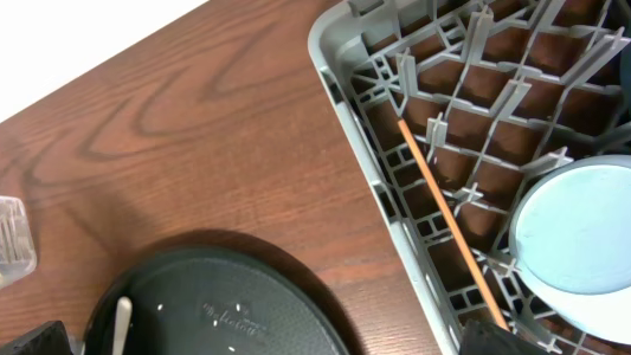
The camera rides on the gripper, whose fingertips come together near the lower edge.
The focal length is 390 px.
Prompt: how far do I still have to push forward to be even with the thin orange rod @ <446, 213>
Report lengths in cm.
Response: 21.7

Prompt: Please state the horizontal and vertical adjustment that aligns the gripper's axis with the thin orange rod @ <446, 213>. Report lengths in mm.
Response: right by 149 / down by 62

